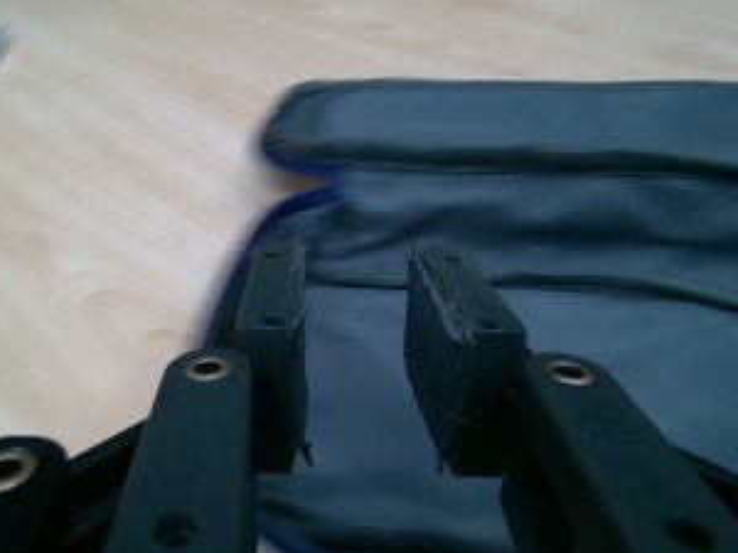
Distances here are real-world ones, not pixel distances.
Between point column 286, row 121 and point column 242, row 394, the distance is 17.4 cm.
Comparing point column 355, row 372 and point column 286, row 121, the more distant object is point column 286, row 121.
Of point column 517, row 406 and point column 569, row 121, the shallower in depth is point column 517, row 406.
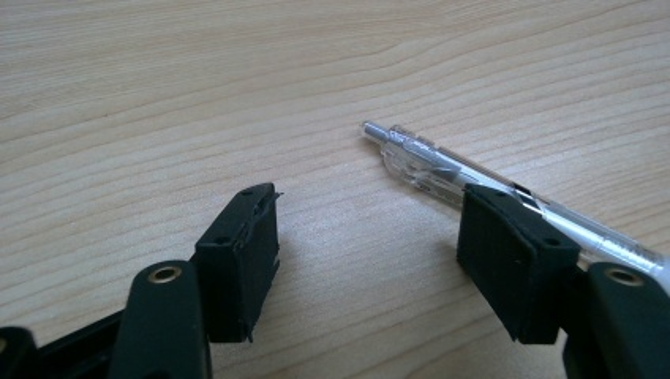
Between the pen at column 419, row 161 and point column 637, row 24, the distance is 14.6 cm.
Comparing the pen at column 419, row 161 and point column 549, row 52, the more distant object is point column 549, row 52.
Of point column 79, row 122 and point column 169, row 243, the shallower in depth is point column 169, row 243.
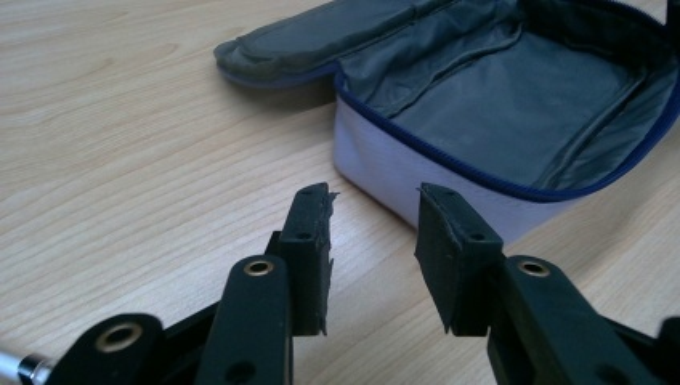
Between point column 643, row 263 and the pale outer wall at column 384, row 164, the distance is 13.0 cm.
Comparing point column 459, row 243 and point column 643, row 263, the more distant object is point column 643, row 263.
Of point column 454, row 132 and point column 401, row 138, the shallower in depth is point column 401, row 138.
